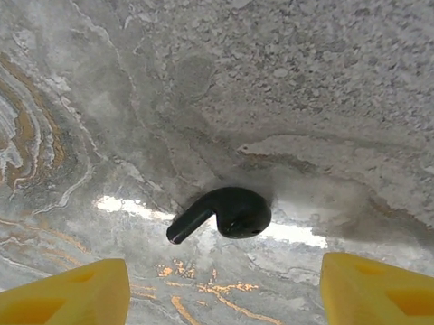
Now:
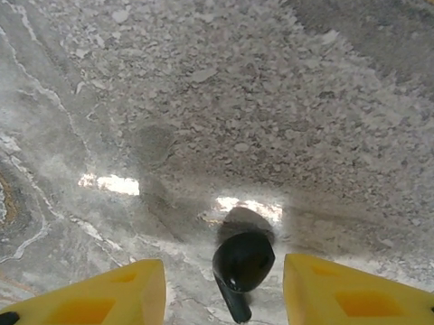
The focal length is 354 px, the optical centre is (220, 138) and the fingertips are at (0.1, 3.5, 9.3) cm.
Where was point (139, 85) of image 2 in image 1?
[183, 15]
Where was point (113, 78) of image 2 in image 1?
[158, 11]
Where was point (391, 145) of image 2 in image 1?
[430, 61]
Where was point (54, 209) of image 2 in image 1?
[99, 151]
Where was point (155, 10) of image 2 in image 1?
out of view
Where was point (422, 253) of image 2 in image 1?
out of view
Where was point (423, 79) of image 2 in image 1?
out of view
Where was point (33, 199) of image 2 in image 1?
[79, 140]
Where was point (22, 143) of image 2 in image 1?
[72, 82]
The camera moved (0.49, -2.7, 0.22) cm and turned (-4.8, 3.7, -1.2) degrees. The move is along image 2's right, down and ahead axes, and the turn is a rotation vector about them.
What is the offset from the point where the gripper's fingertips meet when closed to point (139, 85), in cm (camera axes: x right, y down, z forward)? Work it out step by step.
In image 1: (183, 15)
Lens distortion: small
Corrected for the turn = (183, 15) rotated by (4.8, -3.7, 1.2) degrees = (161, -22)
Disparity in y = -22 - 85 = -107 px
Pixels from centre = -22 - 138 = -160 px
Depth = (focal length * move down - pixels from centre * move ahead) / disparity = (354 * (-2.7) - (-160) * 0.22) / (-107) = (-955.8 - (-35.2)) / (-107) = -920.6 / (-107) = 8.6 cm
Right of the camera = (x - centre x) * depth / focal length = (139 - 220) * 8.6 / 354 = -2.0 cm
Down from the camera = (y - centre y) * depth / focal length = (85 - 138) * 8.6 / 354 = -1.3 cm
Offset = (right, down, depth) - fingertips = (-2.0, -1.3, 8.6) - (0.1, 3.5, 9.3) = (-2.1, -4.8, -0.7) cm
If I closed now, would that point be between the fingertips? no
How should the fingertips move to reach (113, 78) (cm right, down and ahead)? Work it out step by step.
In image 1: (158, 11)
Lens distortion: small
Corrected for the turn = (158, 11) rotated by (4.8, -3.7, 1.2) degrees = (135, -27)
Disparity in y = -27 - 78 = -105 px
Pixels from centre = -27 - 138 = -165 px
Depth = (focal length * move down - pixels from centre * move ahead) / disparity = (354 * (-2.7) - (-165) * 0.22) / (-105) = (-955.8 - (-36.3)) / (-105) = -919.5 / (-105) = 8.8 cm
Right of the camera = (x - centre x) * depth / focal length = (113 - 220) * 8.8 / 354 = -2.7 cm
Down from the camera = (y - centre y) * depth / focal length = (78 - 138) * 8.8 / 354 = -1.5 cm
Offset = (right, down, depth) - fingertips = (-2.7, -1.5, 8.8) - (0.1, 3.5, 9.3) = (-2.8, -5.0, -0.5) cm
If I closed now, would that point be between the fingertips? no
